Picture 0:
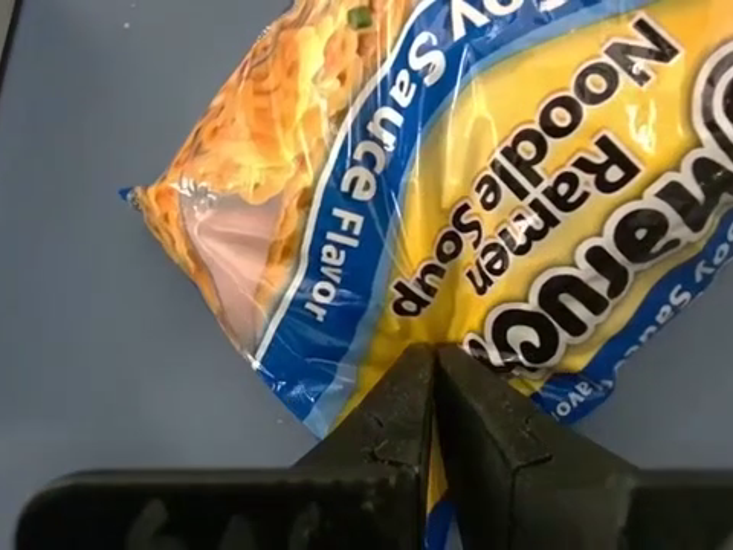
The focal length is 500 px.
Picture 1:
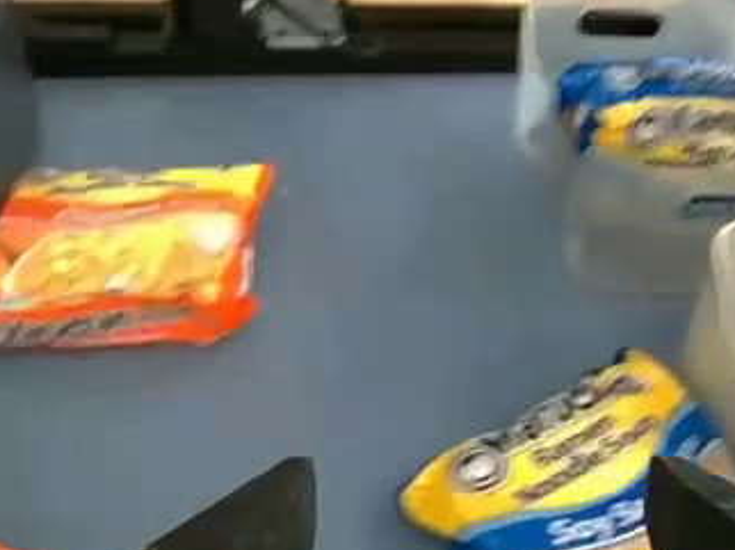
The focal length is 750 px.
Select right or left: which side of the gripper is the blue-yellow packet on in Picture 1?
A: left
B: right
B
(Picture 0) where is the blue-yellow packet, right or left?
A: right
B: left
A
